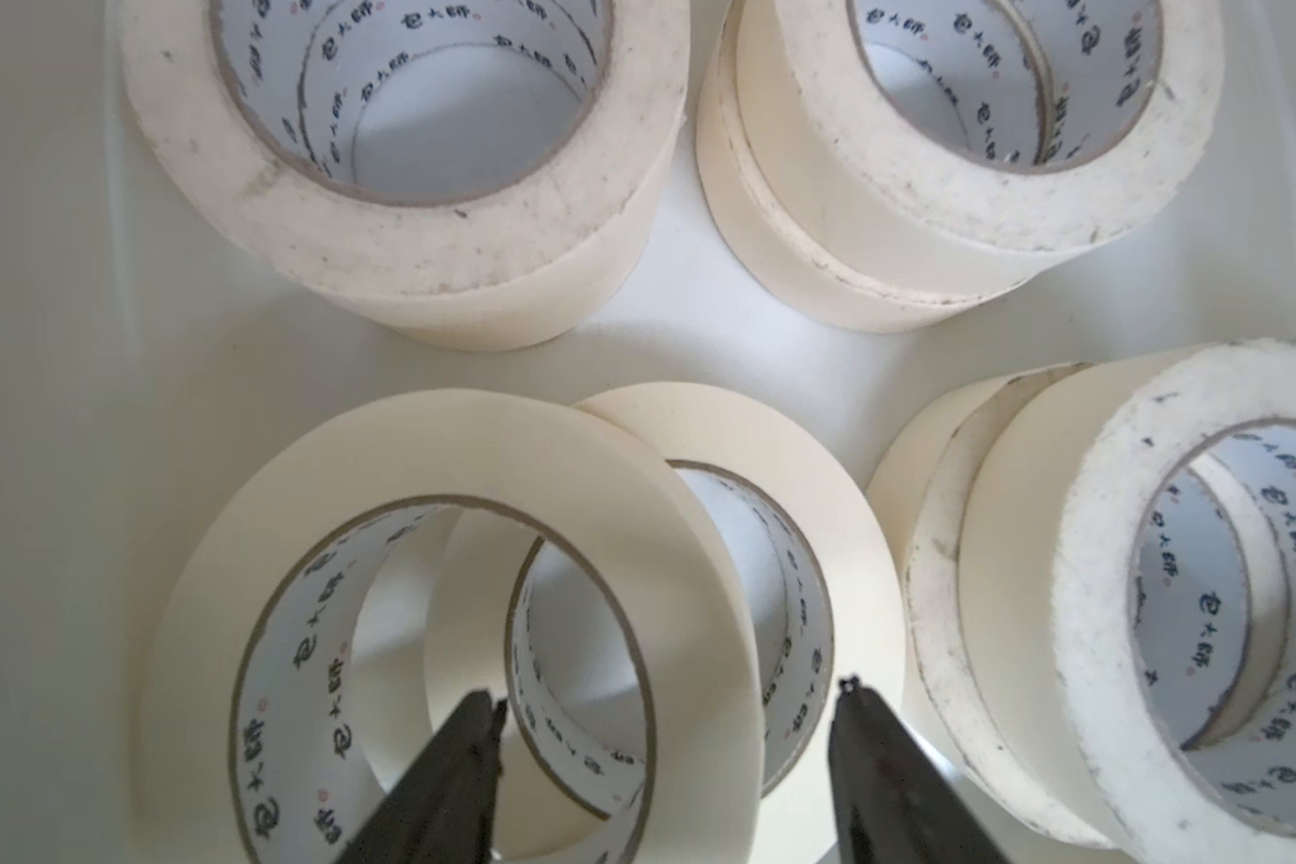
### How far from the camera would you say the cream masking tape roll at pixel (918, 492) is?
17.4cm.

